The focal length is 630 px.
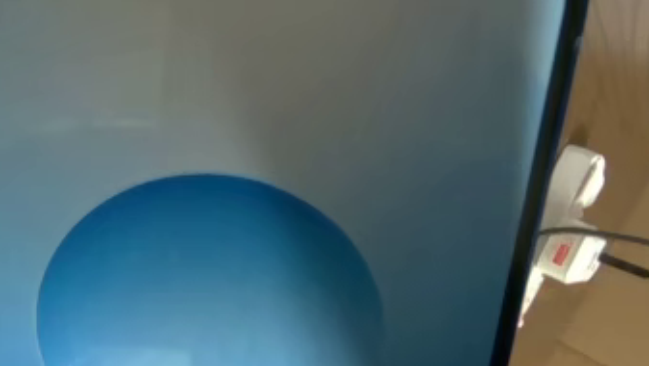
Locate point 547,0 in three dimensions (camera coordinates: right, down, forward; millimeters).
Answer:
(21, -18, 68)

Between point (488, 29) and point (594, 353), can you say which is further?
point (594, 353)

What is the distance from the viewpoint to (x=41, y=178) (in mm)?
66

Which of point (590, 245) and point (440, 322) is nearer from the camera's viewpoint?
point (440, 322)

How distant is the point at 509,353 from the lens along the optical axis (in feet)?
0.27

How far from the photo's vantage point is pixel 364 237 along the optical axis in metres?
0.07

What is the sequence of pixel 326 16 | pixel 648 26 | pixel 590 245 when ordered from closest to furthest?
1. pixel 326 16
2. pixel 590 245
3. pixel 648 26

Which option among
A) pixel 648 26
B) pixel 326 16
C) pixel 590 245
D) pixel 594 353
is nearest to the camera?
pixel 326 16

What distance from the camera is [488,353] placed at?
3.13 inches

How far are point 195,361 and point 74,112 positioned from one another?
1.33 inches

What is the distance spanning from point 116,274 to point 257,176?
0.81 inches

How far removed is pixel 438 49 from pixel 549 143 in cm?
1.6

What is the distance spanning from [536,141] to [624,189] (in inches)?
32.92

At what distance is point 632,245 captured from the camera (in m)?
0.92

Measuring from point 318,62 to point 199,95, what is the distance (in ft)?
0.04

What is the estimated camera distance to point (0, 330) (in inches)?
2.77

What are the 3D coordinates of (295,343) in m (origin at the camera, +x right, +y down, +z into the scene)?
(-0.004, 0.020, 0.077)

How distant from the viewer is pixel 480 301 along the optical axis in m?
0.08

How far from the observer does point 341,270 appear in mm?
74

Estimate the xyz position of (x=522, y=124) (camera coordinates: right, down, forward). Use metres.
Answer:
(0.020, -0.006, 0.071)

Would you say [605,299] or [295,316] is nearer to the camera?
[295,316]

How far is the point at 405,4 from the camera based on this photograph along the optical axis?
0.07 m
